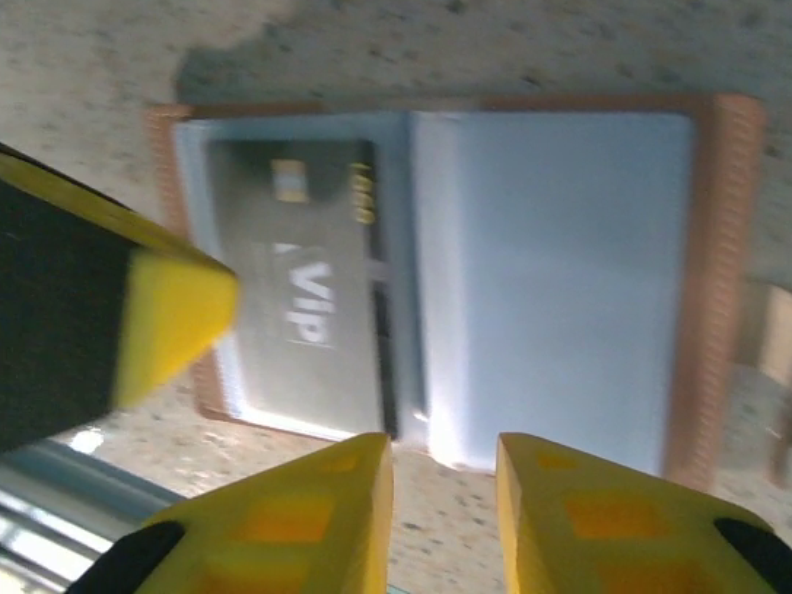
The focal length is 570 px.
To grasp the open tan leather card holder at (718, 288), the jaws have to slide right.
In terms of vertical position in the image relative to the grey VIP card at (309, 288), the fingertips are further down.
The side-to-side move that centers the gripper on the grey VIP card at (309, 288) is 3.6 centimeters to the left.
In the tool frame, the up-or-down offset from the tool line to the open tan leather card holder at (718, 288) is 0.7 centimeters up.
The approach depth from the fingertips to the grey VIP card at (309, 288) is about 6.7 centimeters.
